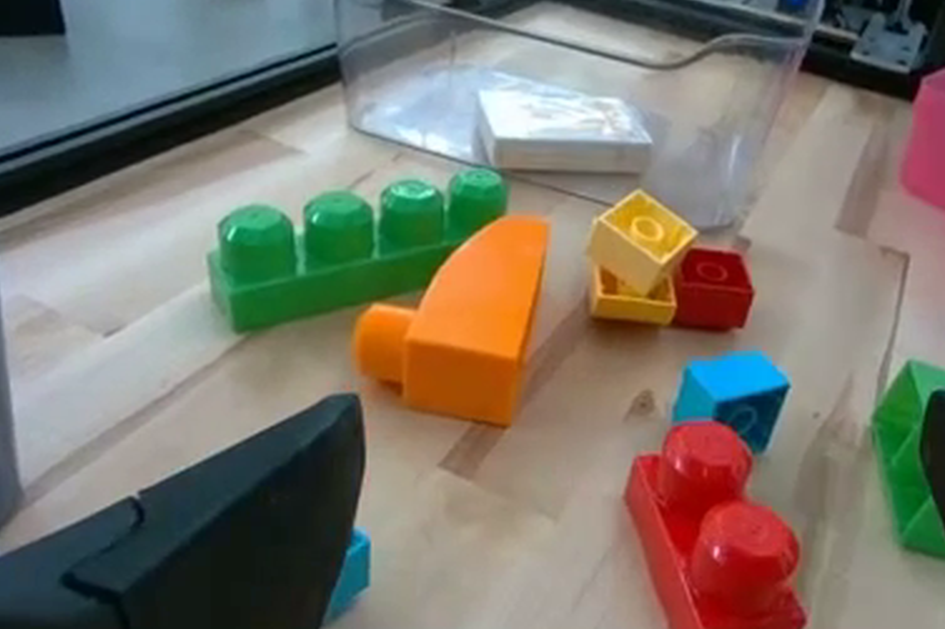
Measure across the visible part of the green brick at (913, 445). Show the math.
Physical size ≈ 6.6 cm
Edge pixels: (910, 546), (916, 361)
Size in the image = √((916 - 910)² + (546 - 361)²) = 185 px
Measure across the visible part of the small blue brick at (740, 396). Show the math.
Physical size ≈ 3.5 cm
Edge pixels: (685, 377), (780, 410)
Size in the image = √((780 - 685)² + (410 - 377)²) = 101 px
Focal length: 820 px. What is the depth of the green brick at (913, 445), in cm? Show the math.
Depth = focal length × physical size / size in the image = 820 × 6.6 / 185 = 29.3 cm
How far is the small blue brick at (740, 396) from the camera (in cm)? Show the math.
Depth = focal length × physical size / size in the image = 820 × 3.5 / 101 = 28.4 cm
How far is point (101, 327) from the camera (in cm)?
29.0
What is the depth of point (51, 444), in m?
0.244
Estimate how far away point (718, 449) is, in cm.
23.4
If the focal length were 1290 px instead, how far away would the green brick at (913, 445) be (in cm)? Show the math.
Depth = focal length × physical size / size in the image = 1290 × 6.6 / 185 = 46.0 cm
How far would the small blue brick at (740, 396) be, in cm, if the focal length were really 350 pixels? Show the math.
Depth = focal length × physical size / size in the image = 350 × 3.5 / 101 = 12.1 cm
